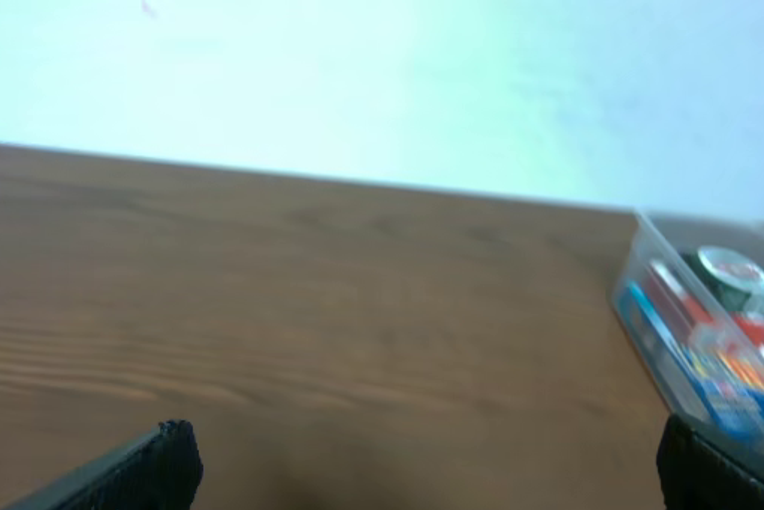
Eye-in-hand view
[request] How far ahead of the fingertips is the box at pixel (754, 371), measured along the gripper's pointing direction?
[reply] 23.8 cm
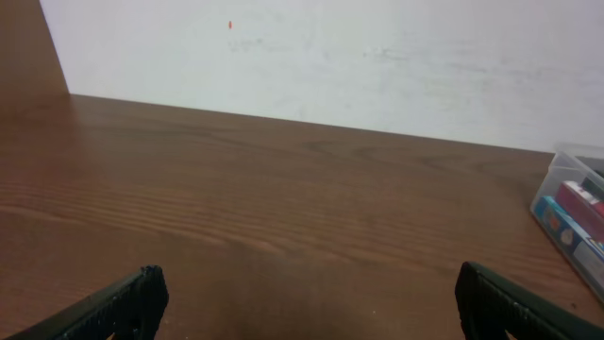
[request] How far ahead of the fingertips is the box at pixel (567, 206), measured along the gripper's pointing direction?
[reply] 24.3 cm
